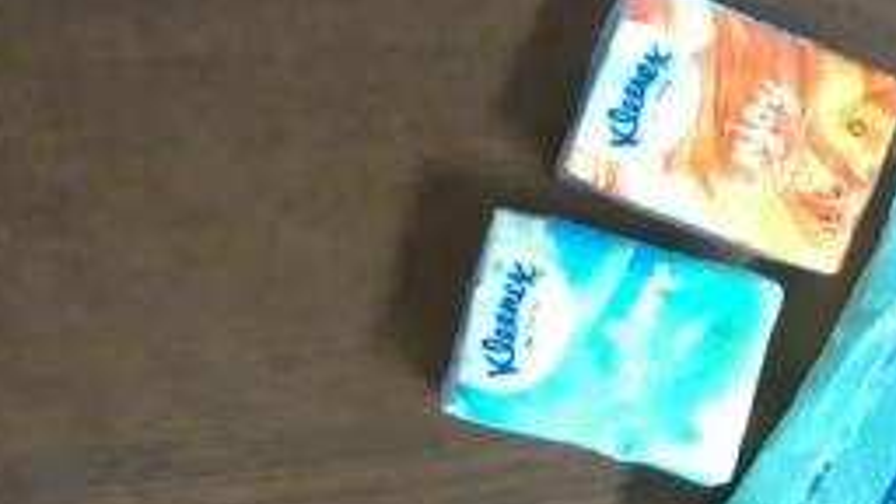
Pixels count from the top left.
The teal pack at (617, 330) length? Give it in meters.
My estimate is 0.071m.

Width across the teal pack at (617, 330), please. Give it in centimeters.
Just about 5.0cm.

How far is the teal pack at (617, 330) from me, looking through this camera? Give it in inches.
10.8in.

